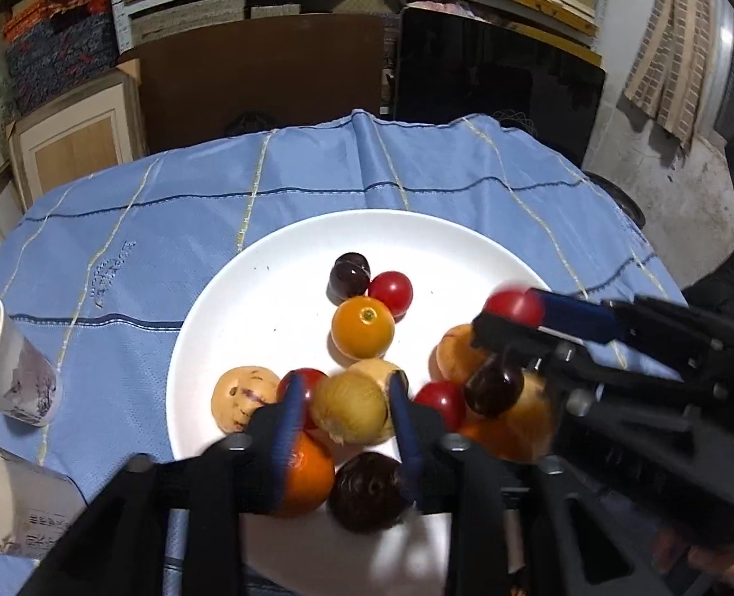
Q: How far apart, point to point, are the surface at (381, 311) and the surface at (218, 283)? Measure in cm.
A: 10.3 centimetres
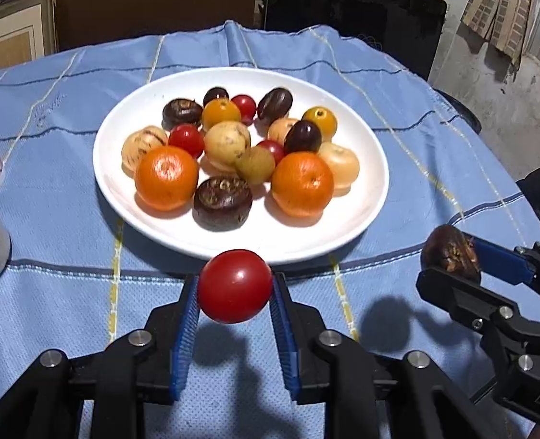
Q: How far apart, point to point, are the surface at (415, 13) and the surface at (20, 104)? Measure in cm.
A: 161.2 centimetres
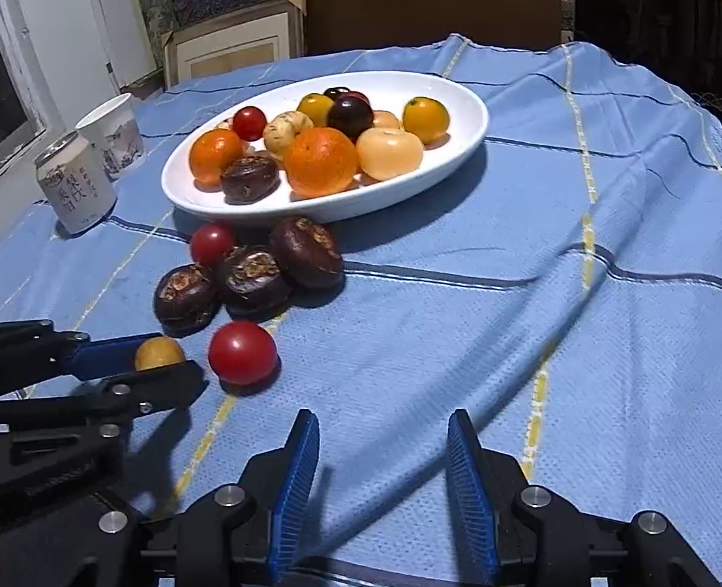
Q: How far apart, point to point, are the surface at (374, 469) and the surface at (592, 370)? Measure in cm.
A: 10.3 centimetres
